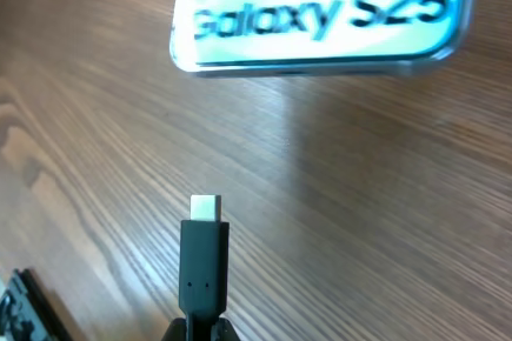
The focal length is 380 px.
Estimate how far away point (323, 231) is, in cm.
26.8
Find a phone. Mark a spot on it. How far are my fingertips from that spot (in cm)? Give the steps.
Where the fingertips would meet: at (201, 336), depth: about 9.5 cm
Phone: at (251, 31), depth: about 9.7 cm
Forward = object depth - fingertip depth = 9.7 - 9.5 = 0.2 cm
Right of the fingertips: about 1.3 cm
Down from the fingertips: about -7.7 cm
Distance = sqrt(forward^2 + right^2 + down^2) = sqrt(0.2^2 + 1.3^2 + (-7.7)^2) = 7.8 cm
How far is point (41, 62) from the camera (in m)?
0.547
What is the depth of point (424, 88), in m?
0.240
